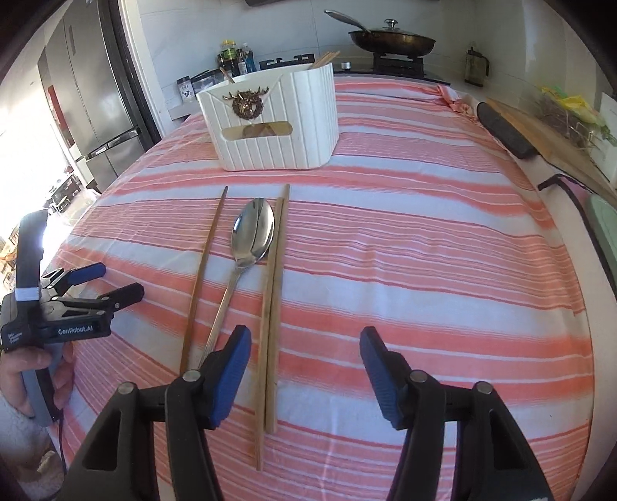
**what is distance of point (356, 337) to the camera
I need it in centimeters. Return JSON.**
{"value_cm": 14.5}

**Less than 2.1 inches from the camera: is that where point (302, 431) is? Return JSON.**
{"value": false}

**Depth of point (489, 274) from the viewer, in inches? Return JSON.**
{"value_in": 6.0}

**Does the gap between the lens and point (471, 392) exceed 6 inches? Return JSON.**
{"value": false}

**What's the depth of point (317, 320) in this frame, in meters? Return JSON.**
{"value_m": 0.157}

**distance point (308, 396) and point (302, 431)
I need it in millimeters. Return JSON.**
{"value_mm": 22}

